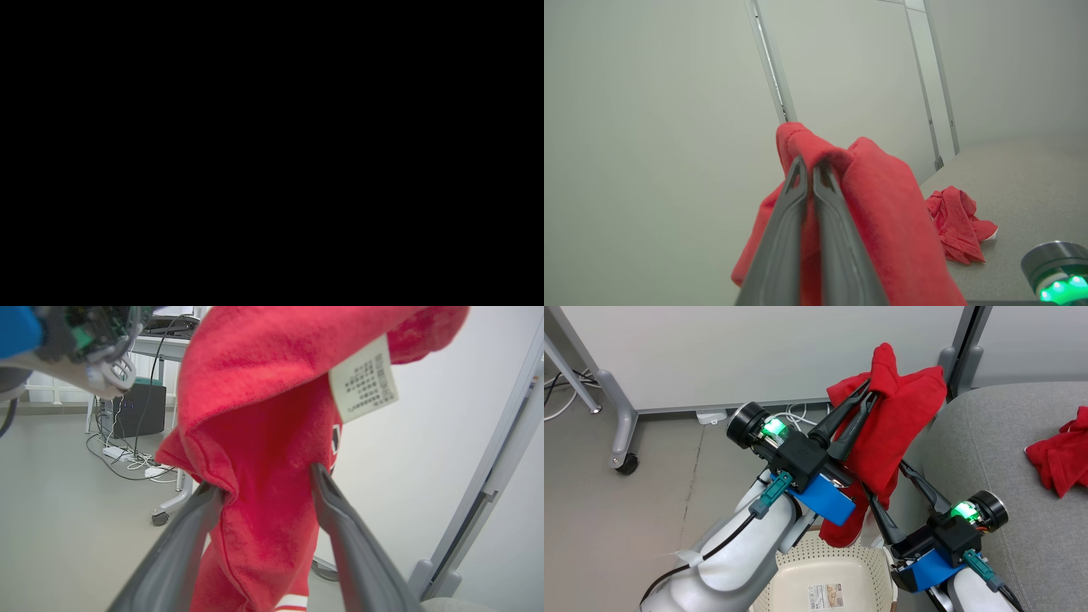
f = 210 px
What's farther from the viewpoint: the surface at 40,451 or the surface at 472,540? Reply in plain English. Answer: The surface at 40,451 sits farther back.
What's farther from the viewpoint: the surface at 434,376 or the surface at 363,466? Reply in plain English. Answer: The surface at 363,466 sits farther back.
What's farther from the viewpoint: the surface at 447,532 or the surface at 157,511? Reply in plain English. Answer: The surface at 157,511 sits farther back.
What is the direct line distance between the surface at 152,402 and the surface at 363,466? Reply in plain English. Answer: Roughly 2020mm in a straight line.
